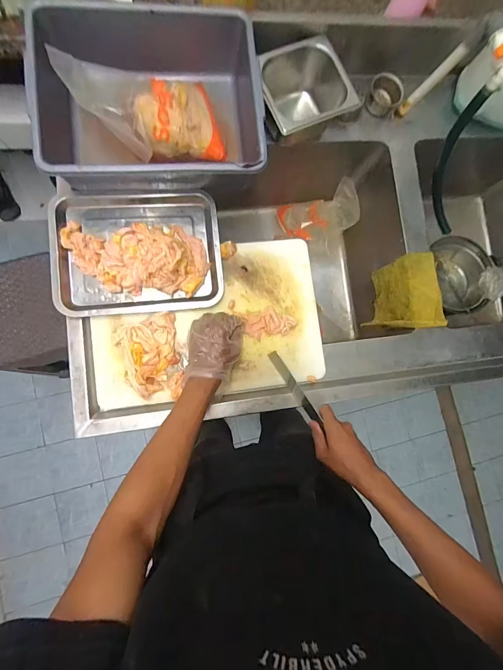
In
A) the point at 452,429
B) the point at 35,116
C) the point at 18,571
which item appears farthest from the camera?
the point at 452,429

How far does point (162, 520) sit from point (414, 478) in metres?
1.486

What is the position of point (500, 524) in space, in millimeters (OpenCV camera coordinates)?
(1301, 994, 1674)

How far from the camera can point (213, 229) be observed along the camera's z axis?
645 mm

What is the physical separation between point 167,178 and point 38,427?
1261 mm

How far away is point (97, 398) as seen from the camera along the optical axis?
0.603 m

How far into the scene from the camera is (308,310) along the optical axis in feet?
2.181

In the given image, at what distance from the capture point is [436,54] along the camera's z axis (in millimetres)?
726

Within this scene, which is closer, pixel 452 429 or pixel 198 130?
pixel 198 130

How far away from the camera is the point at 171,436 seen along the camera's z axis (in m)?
0.440

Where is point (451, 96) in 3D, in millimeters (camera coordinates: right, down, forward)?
(480, -573, 767)

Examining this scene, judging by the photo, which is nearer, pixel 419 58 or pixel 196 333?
pixel 196 333

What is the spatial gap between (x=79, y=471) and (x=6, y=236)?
1039 millimetres

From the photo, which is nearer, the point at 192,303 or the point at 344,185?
the point at 192,303

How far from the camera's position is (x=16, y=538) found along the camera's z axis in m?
1.321

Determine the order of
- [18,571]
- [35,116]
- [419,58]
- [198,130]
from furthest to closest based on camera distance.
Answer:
1. [18,571]
2. [419,58]
3. [198,130]
4. [35,116]

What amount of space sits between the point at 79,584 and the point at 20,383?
1.377 meters

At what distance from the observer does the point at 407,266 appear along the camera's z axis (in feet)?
2.336

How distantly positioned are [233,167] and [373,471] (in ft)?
1.855

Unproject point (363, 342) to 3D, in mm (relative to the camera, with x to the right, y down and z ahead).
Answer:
(243, 17, 691)

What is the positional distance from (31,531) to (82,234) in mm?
1389

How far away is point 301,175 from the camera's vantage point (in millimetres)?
931

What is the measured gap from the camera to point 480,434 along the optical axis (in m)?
1.626
